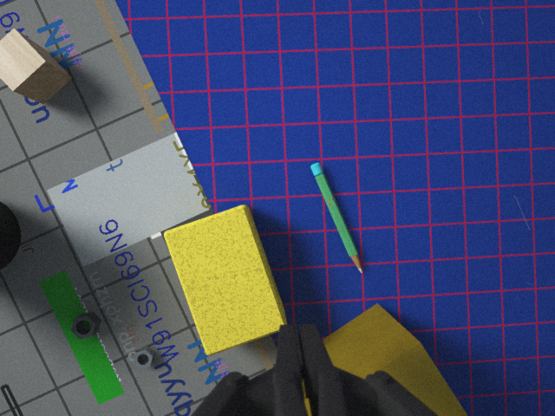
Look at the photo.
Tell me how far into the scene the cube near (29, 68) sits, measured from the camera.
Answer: 21.0 cm.
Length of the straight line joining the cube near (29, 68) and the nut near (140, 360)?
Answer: 21.8 cm.
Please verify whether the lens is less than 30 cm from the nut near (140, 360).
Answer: Yes.
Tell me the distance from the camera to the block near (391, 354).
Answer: 18.7 cm.
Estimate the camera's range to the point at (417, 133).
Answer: 25.0 cm.
